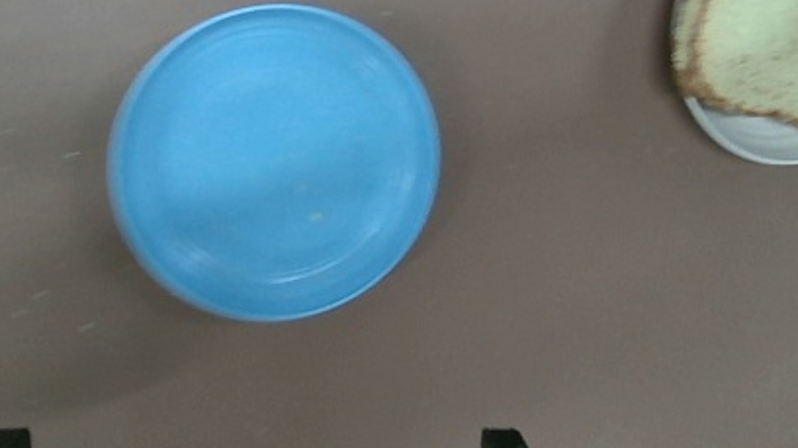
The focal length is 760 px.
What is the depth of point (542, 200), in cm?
52.6
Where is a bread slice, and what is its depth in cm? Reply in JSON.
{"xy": [767, 12], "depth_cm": 48.7}
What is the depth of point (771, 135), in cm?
53.0
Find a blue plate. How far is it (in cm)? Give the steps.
Pixel: (276, 139)
Edges: (126, 236), (422, 88)
Apparent span = sqrt((422 - 126)**2 + (236 - 88)**2) = 331 px
Actual span ~ 20.2 cm
Distance from the camera = focal length * actual span / apparent span = 760 * 20.2 / 331 = 46.4 cm
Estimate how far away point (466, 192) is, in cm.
51.5
